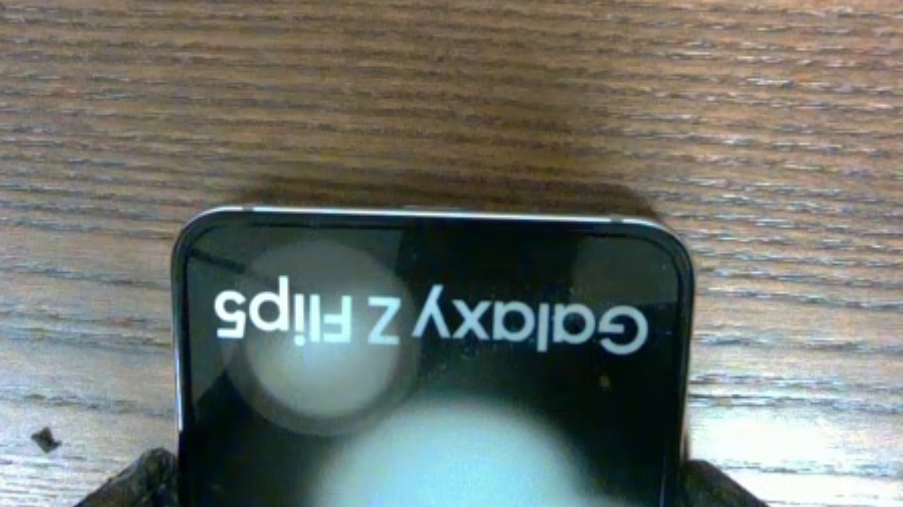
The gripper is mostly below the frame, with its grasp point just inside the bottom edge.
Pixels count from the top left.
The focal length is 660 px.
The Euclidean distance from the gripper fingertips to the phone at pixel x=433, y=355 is 24 mm.
